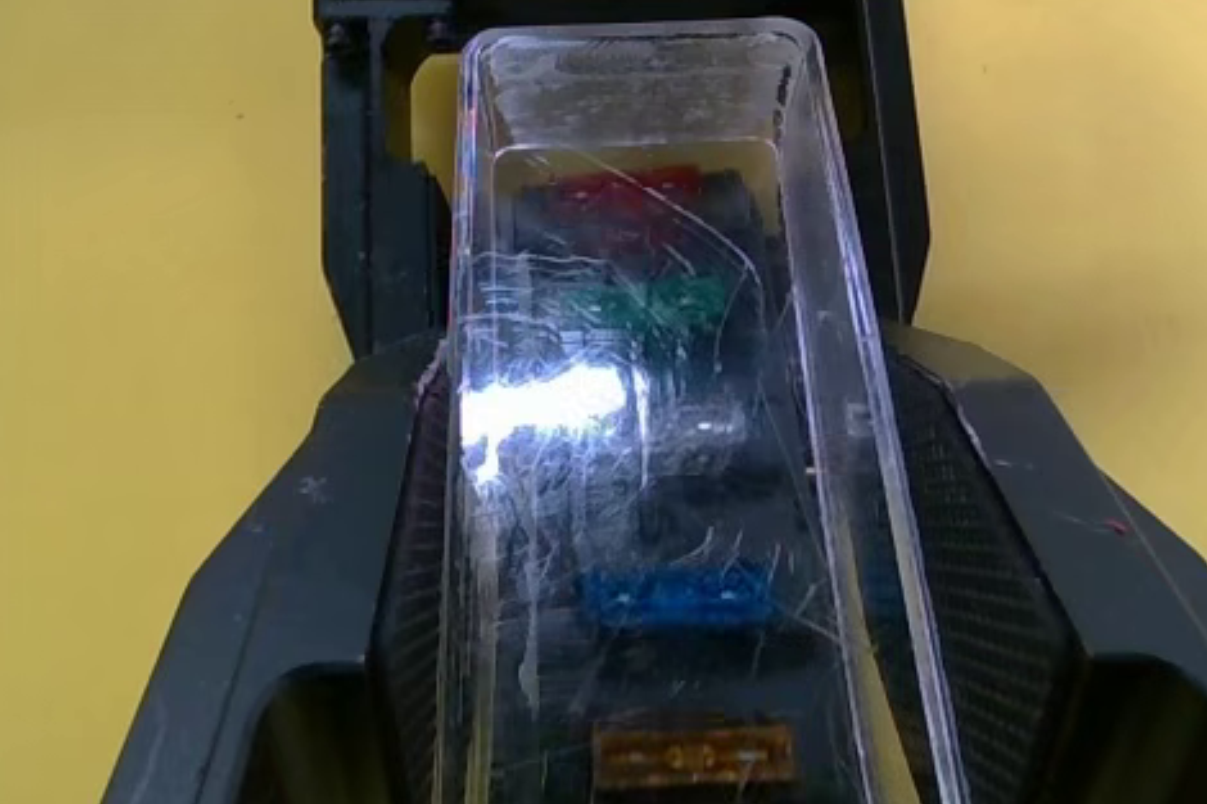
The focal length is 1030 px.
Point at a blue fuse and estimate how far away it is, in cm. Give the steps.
Location: (728, 597)
Edges: (581, 595), (771, 595)
Size in the image = 771 - 581 = 190 px
Real size ≈ 1.6 cm
Depth = focal length · real size / size in the image = 1030 · 1.6 / 190 = 8.7 cm
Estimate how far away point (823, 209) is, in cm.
10.1
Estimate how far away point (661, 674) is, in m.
0.082
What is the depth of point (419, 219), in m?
0.132
